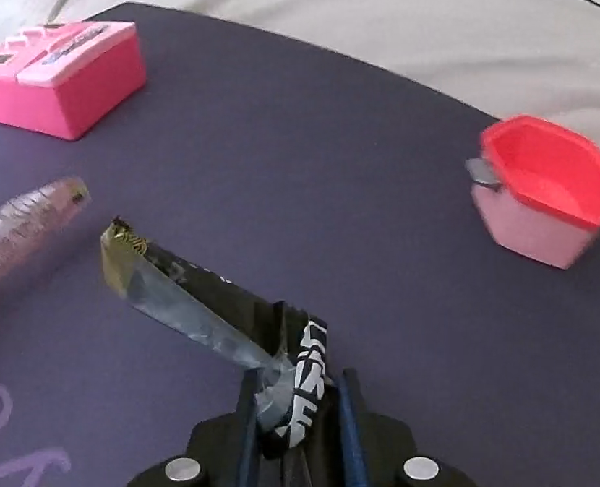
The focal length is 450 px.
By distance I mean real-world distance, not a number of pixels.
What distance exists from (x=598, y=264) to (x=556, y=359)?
0.192 feet

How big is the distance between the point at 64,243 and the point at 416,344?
0.152 meters

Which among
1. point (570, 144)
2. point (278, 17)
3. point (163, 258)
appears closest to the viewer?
point (163, 258)

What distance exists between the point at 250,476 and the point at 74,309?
112mm

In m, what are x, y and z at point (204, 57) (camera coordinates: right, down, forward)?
(-0.066, -0.131, 0.289)

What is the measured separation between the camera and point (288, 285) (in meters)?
0.163

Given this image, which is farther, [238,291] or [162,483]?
[238,291]

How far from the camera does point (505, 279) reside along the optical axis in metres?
0.164

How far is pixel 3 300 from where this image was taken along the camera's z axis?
0.159 metres

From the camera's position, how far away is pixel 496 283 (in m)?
0.163

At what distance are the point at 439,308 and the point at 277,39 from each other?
0.774 feet

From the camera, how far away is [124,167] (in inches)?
8.31

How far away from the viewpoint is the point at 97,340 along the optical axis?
14.8 centimetres

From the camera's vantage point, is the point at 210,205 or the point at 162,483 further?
the point at 210,205

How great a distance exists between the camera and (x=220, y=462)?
8.0 cm

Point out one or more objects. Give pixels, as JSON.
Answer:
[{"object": "small red-rimmed pink cup", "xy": [549, 193]}]

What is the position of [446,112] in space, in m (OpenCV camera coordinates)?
(0.083, -0.076, 0.239)

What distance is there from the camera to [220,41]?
12.02 inches
